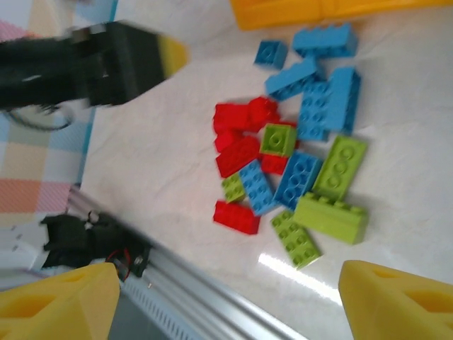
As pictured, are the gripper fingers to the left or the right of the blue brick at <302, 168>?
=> left
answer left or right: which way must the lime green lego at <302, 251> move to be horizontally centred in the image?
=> left
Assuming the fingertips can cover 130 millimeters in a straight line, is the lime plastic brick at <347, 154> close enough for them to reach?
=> no
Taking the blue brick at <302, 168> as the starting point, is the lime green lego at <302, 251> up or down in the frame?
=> down
